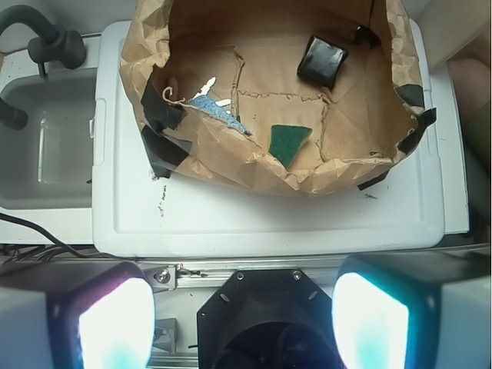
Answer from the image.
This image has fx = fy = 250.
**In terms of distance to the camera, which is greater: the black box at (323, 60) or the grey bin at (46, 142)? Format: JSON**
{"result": "grey bin"}

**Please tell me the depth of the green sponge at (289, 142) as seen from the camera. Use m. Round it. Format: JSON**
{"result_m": 0.27}

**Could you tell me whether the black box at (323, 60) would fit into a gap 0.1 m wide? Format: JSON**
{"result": true}

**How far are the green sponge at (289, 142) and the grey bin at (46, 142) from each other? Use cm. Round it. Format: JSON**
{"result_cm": 31}

